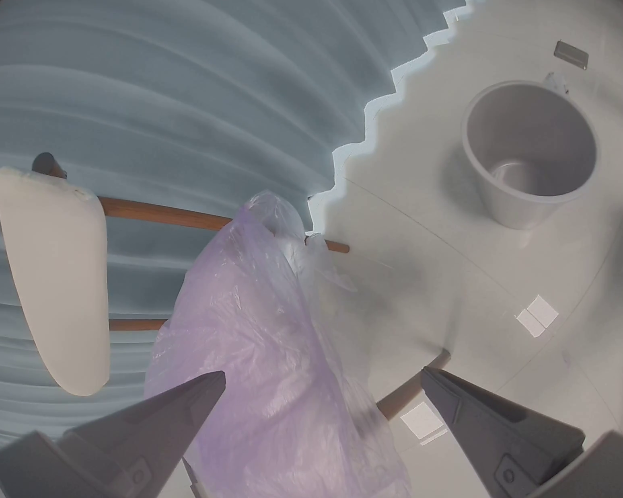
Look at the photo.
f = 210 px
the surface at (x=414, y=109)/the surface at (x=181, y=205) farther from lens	surface at (x=414, y=109)
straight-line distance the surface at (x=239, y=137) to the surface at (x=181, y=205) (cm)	21
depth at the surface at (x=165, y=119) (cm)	34
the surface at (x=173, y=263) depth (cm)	51
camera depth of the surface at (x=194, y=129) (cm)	39
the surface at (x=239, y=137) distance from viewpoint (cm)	45
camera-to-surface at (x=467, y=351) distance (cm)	38
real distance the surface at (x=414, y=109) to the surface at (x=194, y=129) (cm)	66
